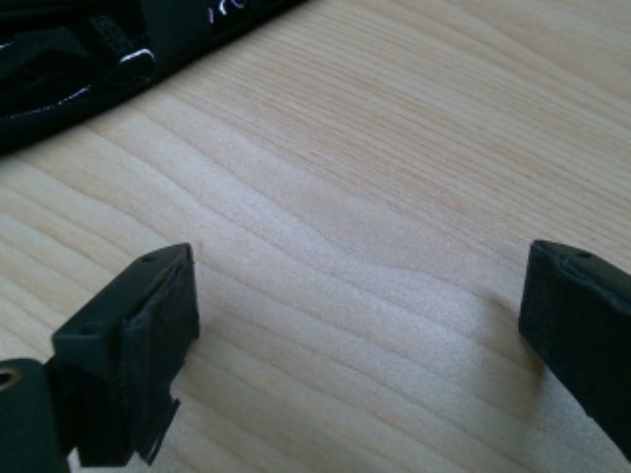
What's the depth to the spot at [369, 133]?
1. 5.3 inches
2. 9.3 inches
1
Which is at less depth: the spot at [152, 34] or the spot at [419, 357]?
1. the spot at [152, 34]
2. the spot at [419, 357]
2
The spot at [152, 34] from the black sock near [32, 67], distance?
1. 3.2 inches
2. 0.3 inches
3. 0.7 inches
4. 1.5 inches
4
Tell me the distance from the camera to the black sock near [32, 67].
1. 5.3 inches
2. 2.2 inches
3. 3.4 inches
4. 8.3 inches
1
